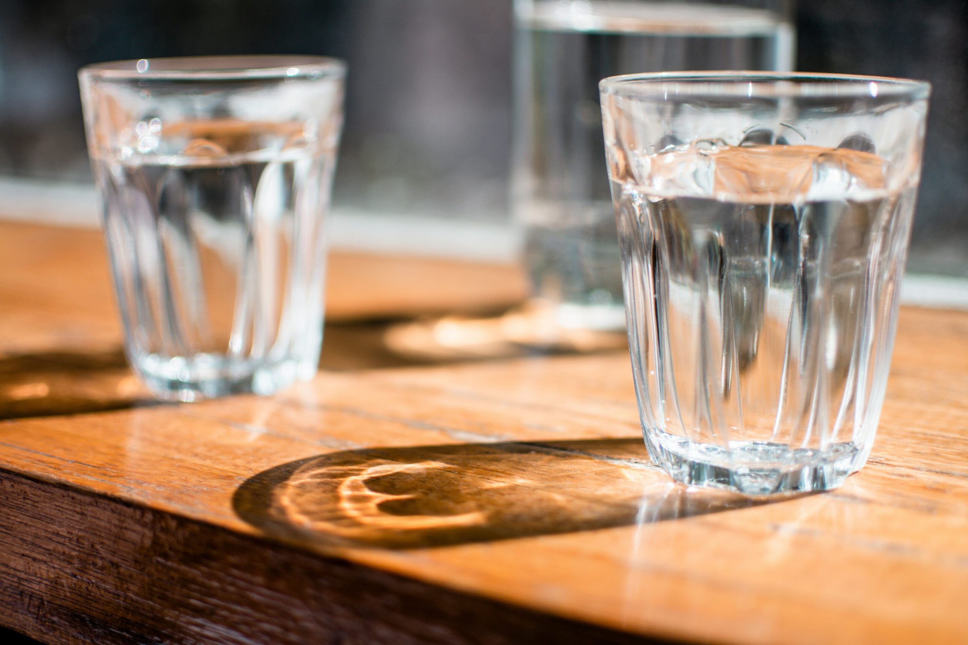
true width of the clear drinking glass located at (761, 266) ... 2.5 inches.
length of the clear drinking glass located at (761, 266) ... 3.8 inches.
the glass base located at (753, 465) tip-to-tip length ... 1.9 inches.
max dimension of the glass rim located at (764, 85) ... 3.0 inches.
